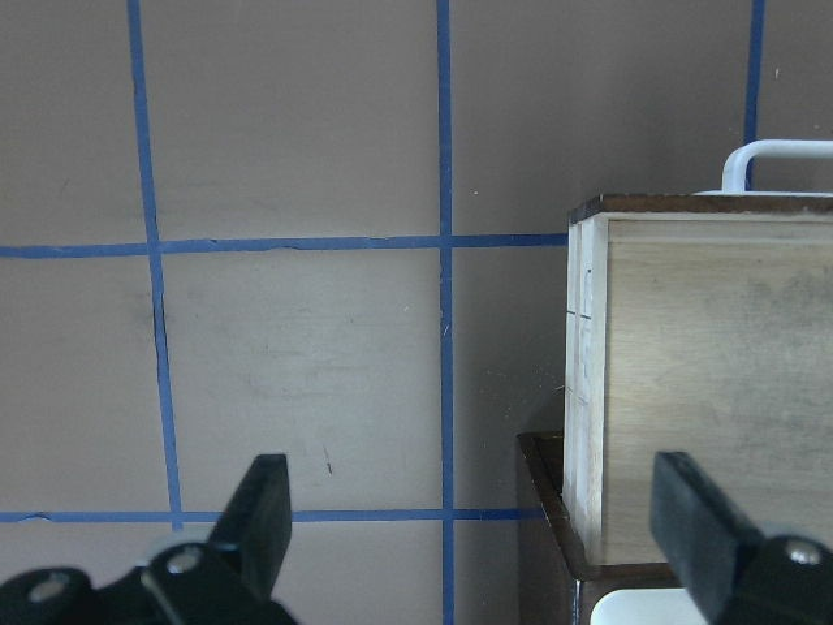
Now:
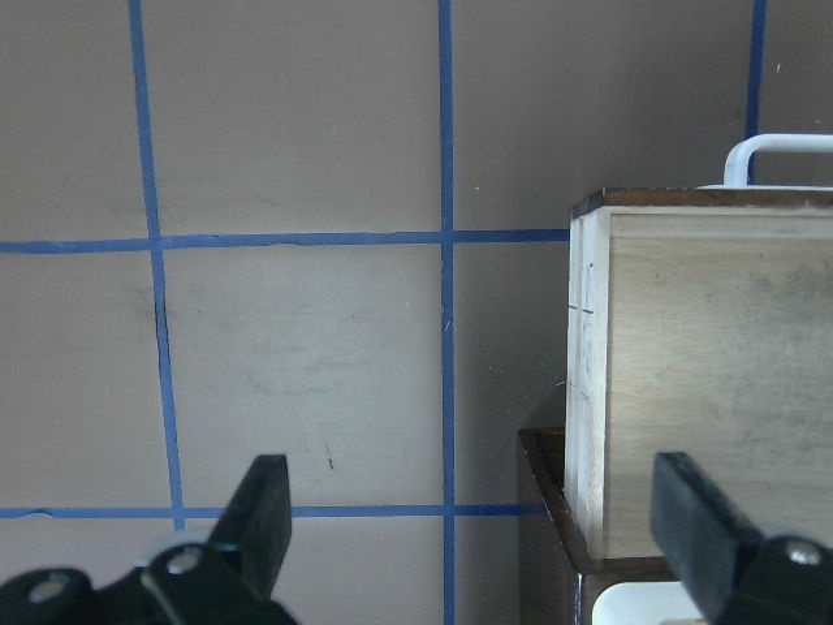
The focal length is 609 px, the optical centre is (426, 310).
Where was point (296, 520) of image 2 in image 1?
[295, 523]
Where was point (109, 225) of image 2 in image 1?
[108, 230]
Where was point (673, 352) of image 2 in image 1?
[672, 357]
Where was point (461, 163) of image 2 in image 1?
[460, 167]
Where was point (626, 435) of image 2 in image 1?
[625, 440]
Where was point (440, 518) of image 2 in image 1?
[439, 522]
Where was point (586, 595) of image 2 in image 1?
[584, 602]
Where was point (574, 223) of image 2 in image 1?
[572, 228]
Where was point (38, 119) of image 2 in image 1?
[37, 123]
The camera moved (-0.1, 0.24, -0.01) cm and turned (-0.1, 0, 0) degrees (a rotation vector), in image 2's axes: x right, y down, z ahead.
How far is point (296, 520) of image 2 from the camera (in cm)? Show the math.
Match in image 1: (295, 523)
Lens distortion: small
With the camera's turn undone = (295, 523) rotated by (0.1, 0, 0) degrees = (295, 522)
Shift in y = 522 - 520 = 2 px, too small to triangulate
Estimated depth ~ 52.4 cm
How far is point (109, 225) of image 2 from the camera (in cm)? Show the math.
Match in image 1: (108, 230)
Lens distortion: small
With the camera's turn undone = (108, 230) rotated by (0.1, 0, 0) degrees = (108, 229)
Shift in y = 229 - 225 = 4 px, too small to triangulate
Estimated depth ~ 48.9 cm
